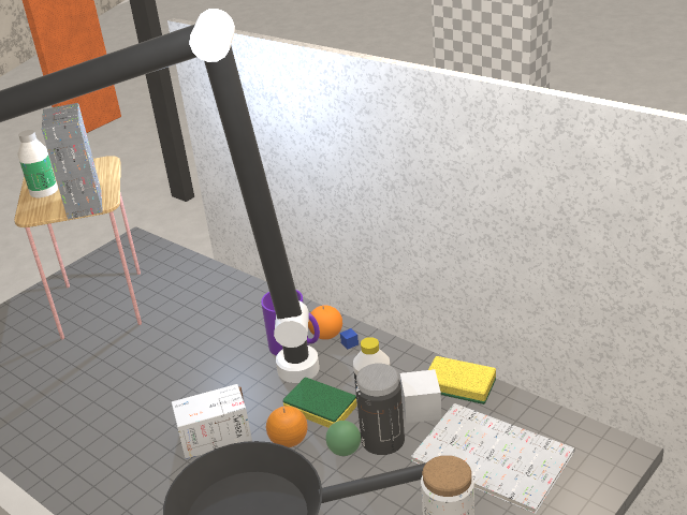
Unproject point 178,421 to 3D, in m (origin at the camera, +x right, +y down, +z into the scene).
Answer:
(-0.268, 0.266, 1.446)

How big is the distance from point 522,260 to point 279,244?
50.3 centimetres

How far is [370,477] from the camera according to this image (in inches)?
52.28

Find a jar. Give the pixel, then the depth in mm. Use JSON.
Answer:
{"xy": [448, 487], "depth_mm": 1235}

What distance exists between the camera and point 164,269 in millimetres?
1976

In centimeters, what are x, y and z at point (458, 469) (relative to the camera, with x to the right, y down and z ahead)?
(16.1, 29.7, 126.1)

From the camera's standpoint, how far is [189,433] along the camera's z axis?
4.753 ft

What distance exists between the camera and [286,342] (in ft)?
5.141

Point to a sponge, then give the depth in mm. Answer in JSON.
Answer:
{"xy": [321, 401], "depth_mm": 1528}

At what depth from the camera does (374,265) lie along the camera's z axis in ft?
6.565

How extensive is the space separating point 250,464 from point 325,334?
334 millimetres

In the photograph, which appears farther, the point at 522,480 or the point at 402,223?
the point at 402,223

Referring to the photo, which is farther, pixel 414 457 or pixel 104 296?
pixel 104 296

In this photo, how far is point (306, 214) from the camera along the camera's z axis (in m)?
2.070

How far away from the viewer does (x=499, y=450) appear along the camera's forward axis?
1.421 meters

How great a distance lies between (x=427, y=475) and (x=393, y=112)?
766mm

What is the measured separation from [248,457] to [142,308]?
1.792ft

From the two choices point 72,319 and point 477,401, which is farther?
point 72,319

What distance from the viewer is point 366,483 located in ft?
4.343

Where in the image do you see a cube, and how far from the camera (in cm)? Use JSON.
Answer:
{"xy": [349, 338], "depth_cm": 167.2}
